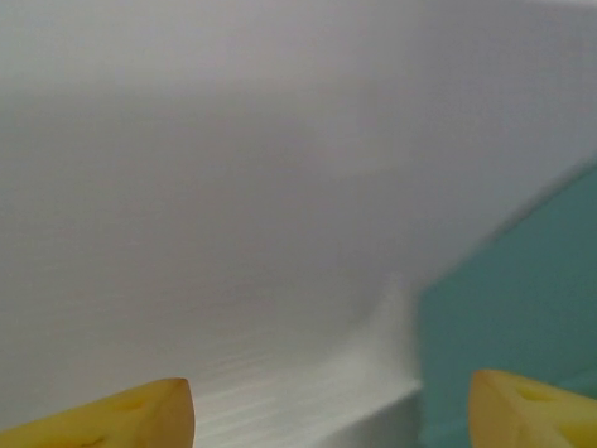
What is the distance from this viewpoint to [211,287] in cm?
14.5

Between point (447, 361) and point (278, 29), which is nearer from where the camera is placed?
point (447, 361)

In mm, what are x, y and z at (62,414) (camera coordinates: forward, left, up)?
(78, 37, -30)

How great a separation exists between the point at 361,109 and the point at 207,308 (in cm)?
8.7

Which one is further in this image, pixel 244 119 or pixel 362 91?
pixel 362 91

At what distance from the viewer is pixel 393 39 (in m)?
0.185

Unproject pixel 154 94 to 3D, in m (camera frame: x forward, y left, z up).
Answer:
(0.144, 0.042, 0.038)

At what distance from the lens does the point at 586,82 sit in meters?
0.235

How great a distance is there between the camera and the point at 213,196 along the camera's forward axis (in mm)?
148

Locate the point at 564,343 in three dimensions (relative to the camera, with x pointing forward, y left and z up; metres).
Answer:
(0.098, -0.054, -0.024)

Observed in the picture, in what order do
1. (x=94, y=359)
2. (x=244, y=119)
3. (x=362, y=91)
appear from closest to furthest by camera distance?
(x=94, y=359) → (x=244, y=119) → (x=362, y=91)

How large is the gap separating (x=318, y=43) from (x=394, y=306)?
3.73 inches

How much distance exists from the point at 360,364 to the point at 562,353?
76 millimetres

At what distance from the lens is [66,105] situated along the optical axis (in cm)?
13.4

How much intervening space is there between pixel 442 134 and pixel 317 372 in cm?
10.2

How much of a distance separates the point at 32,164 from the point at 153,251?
1.49 inches

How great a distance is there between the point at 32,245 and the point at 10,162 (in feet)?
0.072

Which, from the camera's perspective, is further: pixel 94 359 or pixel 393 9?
pixel 393 9

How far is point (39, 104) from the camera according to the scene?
0.429ft

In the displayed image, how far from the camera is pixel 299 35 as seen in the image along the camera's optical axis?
16.8cm

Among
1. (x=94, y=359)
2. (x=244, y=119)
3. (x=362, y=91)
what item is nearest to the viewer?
(x=94, y=359)

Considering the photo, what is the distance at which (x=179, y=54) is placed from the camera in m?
0.149

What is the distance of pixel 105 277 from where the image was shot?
13.3cm
